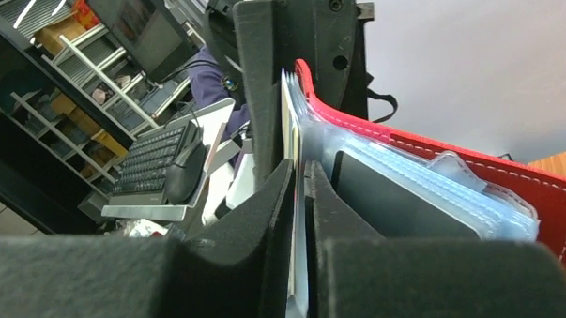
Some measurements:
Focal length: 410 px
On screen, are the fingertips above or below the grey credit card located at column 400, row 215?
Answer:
above
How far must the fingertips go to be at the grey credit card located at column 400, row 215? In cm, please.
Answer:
4.6 centimeters
